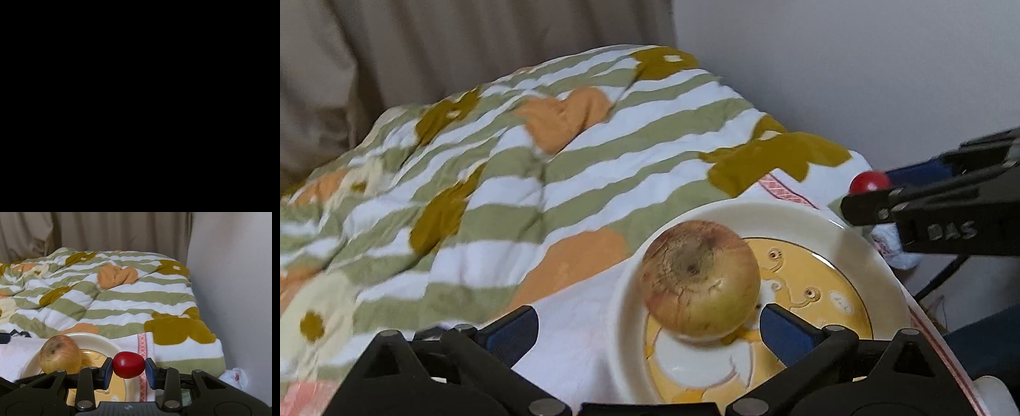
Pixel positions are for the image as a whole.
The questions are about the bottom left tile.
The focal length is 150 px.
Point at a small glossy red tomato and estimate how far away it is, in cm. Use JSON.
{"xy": [129, 365], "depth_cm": 13.4}
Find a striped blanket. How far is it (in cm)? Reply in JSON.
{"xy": [106, 303], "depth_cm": 66.8}
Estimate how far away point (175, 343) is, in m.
0.397
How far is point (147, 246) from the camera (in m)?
1.162
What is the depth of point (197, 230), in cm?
78.1
